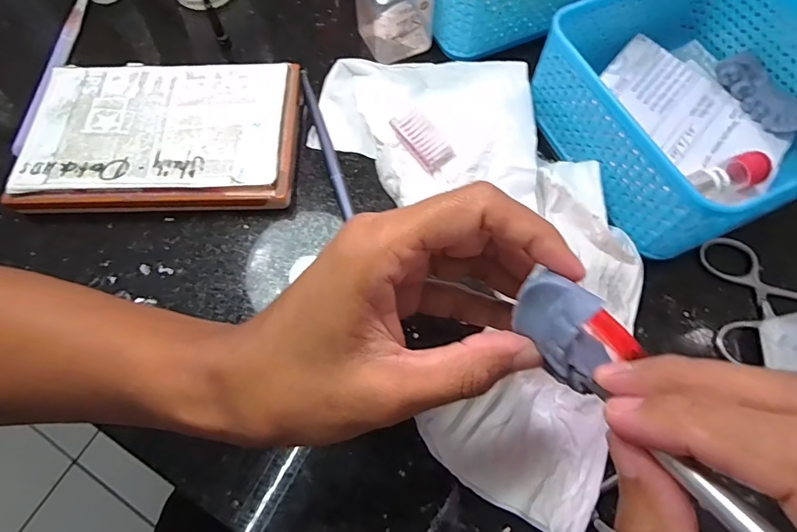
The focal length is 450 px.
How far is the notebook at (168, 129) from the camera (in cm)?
26.8
